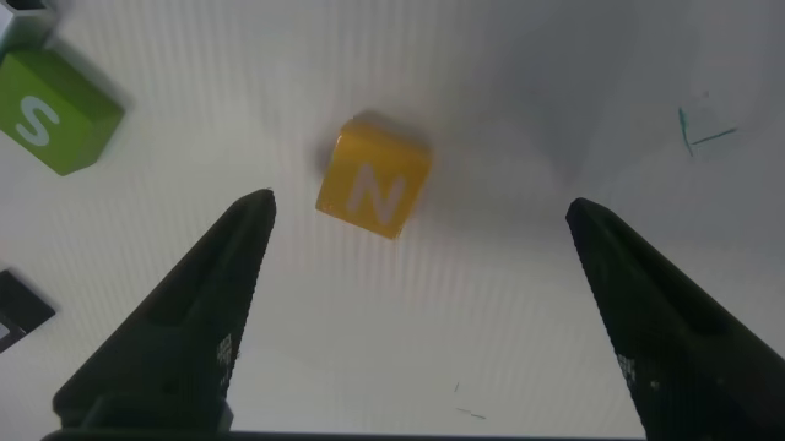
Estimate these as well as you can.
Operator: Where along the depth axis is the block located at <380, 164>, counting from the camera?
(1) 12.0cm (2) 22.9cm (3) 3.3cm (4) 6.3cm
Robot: 1
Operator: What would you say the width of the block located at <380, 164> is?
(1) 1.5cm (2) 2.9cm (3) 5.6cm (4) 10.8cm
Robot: 2
